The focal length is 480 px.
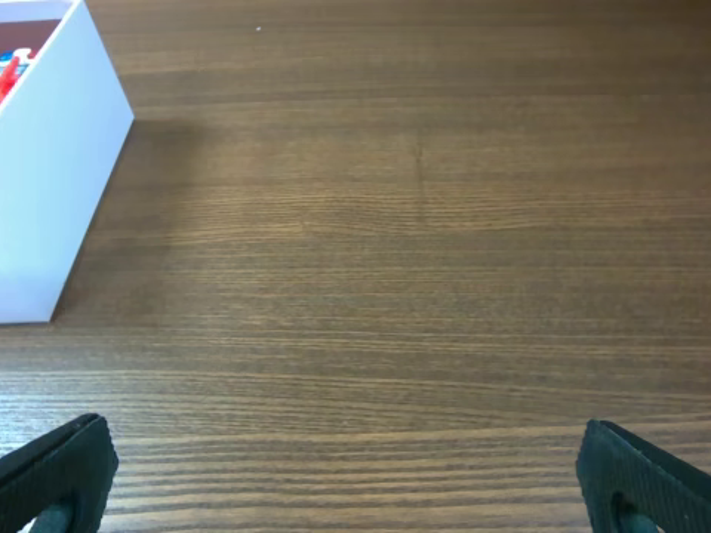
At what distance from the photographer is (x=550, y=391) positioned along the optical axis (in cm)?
22.6

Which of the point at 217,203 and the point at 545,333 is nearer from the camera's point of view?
the point at 545,333

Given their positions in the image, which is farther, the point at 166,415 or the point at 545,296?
the point at 545,296

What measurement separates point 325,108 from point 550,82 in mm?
185

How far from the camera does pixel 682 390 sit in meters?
0.23

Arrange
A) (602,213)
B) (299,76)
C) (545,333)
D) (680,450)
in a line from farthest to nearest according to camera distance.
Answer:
1. (299,76)
2. (602,213)
3. (545,333)
4. (680,450)

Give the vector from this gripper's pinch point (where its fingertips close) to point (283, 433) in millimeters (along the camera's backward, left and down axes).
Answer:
(-121, 30, 40)

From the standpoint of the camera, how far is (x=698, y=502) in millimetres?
65

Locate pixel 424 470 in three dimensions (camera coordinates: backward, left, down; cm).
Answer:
(-20.5, -2.9, 8.7)

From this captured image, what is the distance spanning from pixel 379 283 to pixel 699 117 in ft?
0.93

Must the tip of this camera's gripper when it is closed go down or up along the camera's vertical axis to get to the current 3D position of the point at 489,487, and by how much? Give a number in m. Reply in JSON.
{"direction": "down", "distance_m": 0.057}

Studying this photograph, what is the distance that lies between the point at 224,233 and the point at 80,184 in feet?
0.31

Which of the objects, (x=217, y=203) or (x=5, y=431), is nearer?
(x=5, y=431)

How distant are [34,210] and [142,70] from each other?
227 millimetres

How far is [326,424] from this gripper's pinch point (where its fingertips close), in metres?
0.13

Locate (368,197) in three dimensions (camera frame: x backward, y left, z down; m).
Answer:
(-0.310, -0.008, -0.044)

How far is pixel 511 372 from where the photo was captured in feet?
0.76

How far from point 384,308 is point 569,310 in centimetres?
9.7

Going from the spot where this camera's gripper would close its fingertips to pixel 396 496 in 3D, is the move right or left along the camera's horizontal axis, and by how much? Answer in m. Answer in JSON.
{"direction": "right", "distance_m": 0.019}

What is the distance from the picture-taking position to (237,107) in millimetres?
380

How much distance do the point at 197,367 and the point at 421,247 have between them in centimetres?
14.0

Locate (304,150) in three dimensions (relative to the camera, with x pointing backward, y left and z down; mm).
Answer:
(-343, 37, -83)

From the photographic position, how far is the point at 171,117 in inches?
14.68

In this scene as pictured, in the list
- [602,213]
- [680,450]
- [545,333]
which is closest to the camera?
[680,450]

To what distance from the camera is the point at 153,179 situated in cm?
32.7

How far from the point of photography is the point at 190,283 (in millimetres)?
270

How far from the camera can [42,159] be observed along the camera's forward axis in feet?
0.84
